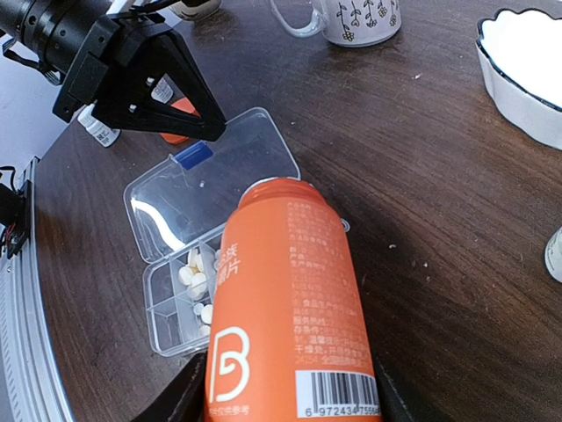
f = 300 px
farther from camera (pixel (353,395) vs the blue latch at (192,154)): the blue latch at (192,154)
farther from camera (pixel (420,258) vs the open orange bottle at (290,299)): pixel (420,258)
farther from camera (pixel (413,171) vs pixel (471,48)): pixel (471,48)
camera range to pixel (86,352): 195 millimetres
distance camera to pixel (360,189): 183 millimetres
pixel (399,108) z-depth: 205 millimetres
